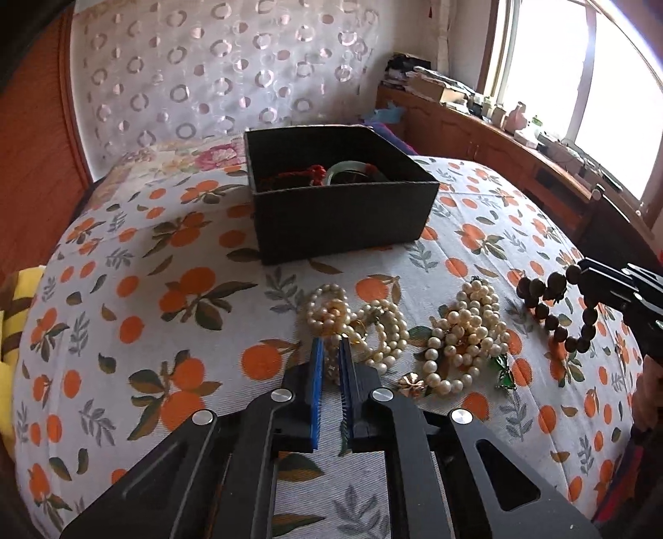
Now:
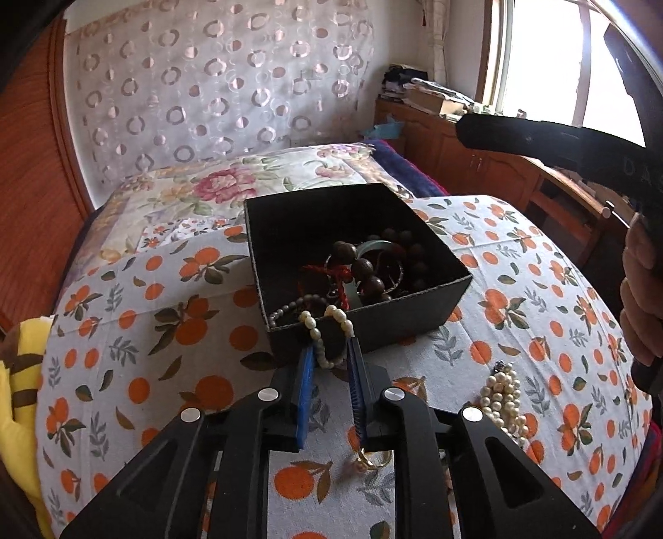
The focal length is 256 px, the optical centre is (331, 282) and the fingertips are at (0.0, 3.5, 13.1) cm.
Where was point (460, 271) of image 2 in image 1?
[429, 181]
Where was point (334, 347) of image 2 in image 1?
[312, 240]
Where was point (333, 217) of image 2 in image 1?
[321, 153]
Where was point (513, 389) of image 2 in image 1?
[491, 300]
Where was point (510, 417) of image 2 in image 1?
[490, 324]
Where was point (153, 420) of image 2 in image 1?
[135, 308]
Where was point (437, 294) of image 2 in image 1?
[405, 191]
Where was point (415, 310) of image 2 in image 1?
[385, 206]
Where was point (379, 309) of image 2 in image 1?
[350, 193]
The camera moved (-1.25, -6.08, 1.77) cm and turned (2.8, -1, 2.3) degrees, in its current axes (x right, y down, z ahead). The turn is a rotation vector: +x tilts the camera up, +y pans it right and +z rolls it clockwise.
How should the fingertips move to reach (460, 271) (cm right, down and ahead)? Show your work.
Match in image 1: (429, 181)
Lens distortion: too large to triangulate
Depth: about 14.9 cm
Right of the camera: about 8.3 cm
Down from the camera: about -0.7 cm
Offset = (right, down, depth) - fingertips = (8.3, -0.7, 14.9) - (0.0, 3.5, 13.1) = (8.3, -4.2, 1.8) cm
Would the fingertips close on that exact spot? no
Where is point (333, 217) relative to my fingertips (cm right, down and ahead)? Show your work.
Match in image 1: (321, 153)
Lens distortion: too large to triangulate
Depth: about 22.2 cm
Right of the camera = (x - centre x) * depth / focal length = (333 - 331) * 22.2 / 256 = 0.2 cm
Down from the camera = (y - centre y) * depth / focal length = (217 - 282) * 22.2 / 256 = -5.6 cm
Offset = (right, down, depth) - fingertips = (0.2, -5.6, 22.2) - (0.0, 3.5, 13.1) = (0.2, -9.1, 9.1) cm
Would the fingertips close on that exact spot? no
